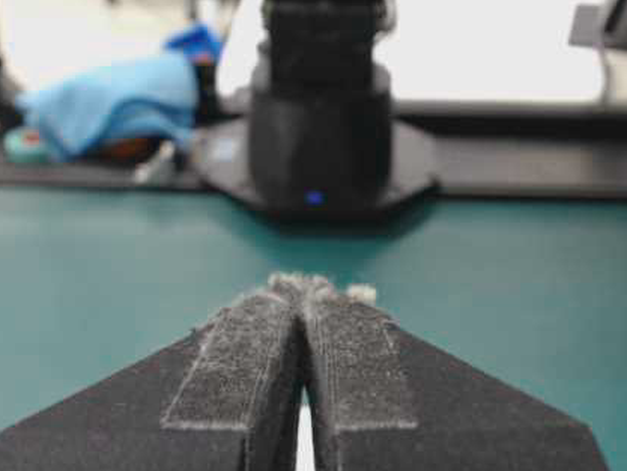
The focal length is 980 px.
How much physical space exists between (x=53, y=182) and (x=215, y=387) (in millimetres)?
770

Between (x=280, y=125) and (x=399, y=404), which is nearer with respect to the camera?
(x=399, y=404)

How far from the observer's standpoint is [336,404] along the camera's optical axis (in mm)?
97

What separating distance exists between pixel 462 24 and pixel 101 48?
2.456 metres

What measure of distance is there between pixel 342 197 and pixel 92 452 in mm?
709

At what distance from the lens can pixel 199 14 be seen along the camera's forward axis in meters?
3.798

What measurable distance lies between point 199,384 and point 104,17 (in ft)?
12.643

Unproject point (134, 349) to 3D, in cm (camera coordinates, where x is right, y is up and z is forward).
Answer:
(-11.7, -7.5, 63.7)

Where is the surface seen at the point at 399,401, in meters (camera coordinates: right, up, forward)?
(0.008, -0.016, 0.096)

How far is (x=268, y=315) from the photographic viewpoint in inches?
5.13

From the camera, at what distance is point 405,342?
11.8 centimetres

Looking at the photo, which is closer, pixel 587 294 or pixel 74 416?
pixel 74 416

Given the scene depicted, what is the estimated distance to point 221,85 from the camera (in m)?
0.932

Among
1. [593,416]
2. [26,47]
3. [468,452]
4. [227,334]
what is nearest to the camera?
[468,452]

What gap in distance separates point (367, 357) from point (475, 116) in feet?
2.954

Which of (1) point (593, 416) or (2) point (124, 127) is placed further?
(2) point (124, 127)

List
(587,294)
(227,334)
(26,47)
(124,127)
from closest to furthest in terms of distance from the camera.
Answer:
(227,334) < (587,294) < (124,127) < (26,47)

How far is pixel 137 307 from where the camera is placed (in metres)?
0.680

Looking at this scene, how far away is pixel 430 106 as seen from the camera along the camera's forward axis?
986 mm

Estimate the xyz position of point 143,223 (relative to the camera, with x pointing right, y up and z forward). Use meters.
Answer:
(-0.137, 0.010, 0.788)

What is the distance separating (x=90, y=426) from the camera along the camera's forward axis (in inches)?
3.51

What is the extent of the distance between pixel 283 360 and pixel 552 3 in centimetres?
128.7

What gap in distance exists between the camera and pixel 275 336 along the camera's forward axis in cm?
12.1
